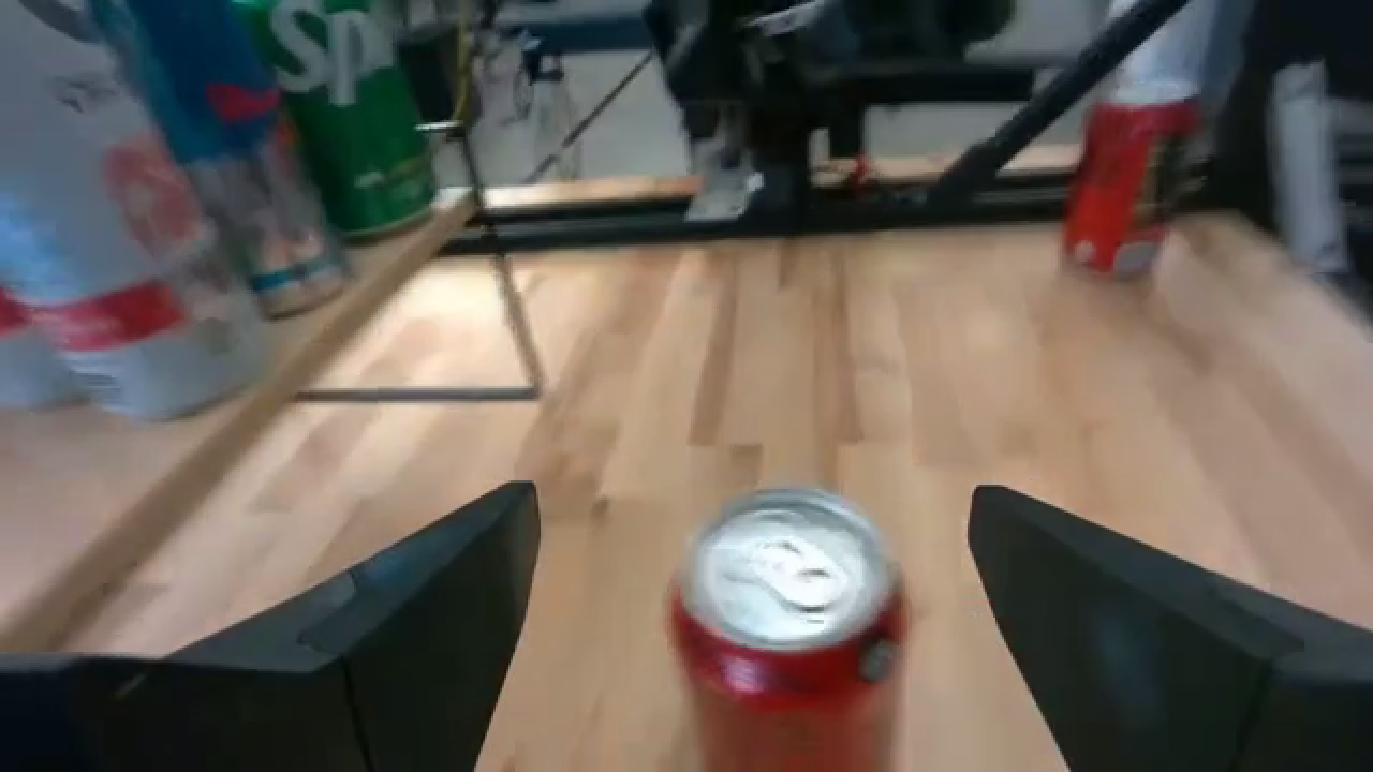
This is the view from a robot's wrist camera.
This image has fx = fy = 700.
What's the real length of the red Coke Zero can @ column 1142, row 125, longest dimension?
(1) 2.6 in (2) 4.8 in (3) 9.0 in (4) 16.8 in
(2)
Could you check which is nearer to the camera, the white canned beverage @ column 116, row 271 or the red Coke Zero can @ column 1142, row 125?
(1) the red Coke Zero can (2) the white canned beverage
(2)
Can you tell whether the silver lid @ column 788, row 571 is broader than 3.1 in?
(1) No (2) Yes
(1)
